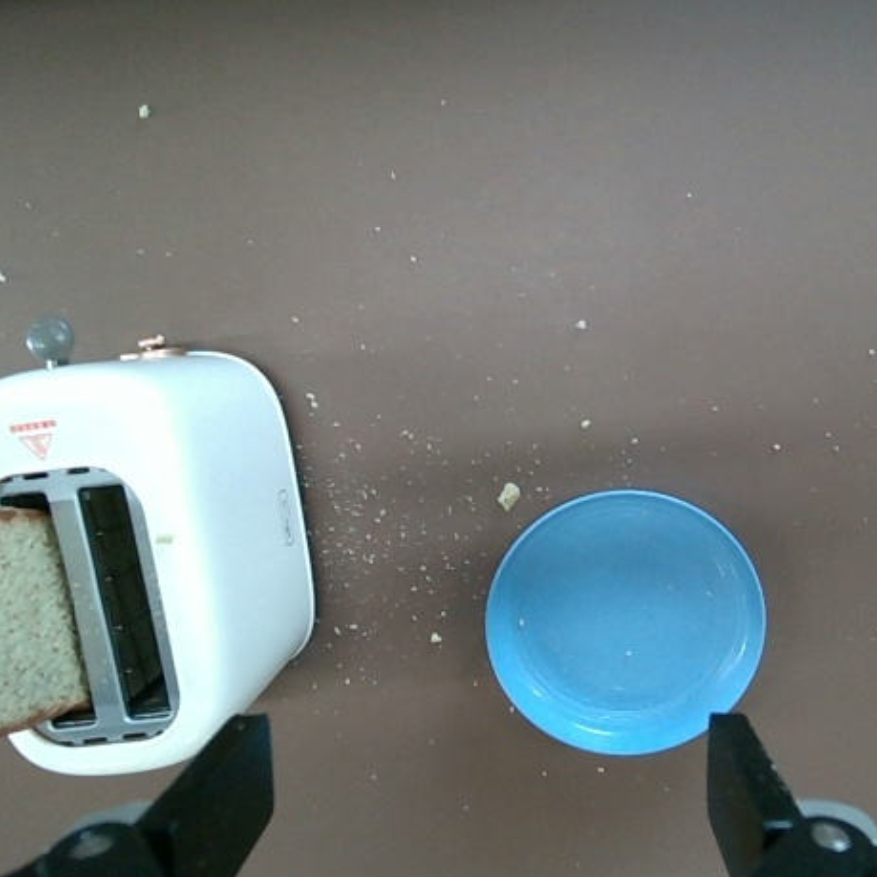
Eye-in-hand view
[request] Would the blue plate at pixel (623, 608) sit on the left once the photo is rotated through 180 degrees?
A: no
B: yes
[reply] B
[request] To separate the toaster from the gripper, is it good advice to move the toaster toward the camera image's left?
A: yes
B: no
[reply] A
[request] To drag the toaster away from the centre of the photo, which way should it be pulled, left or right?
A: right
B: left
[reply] B
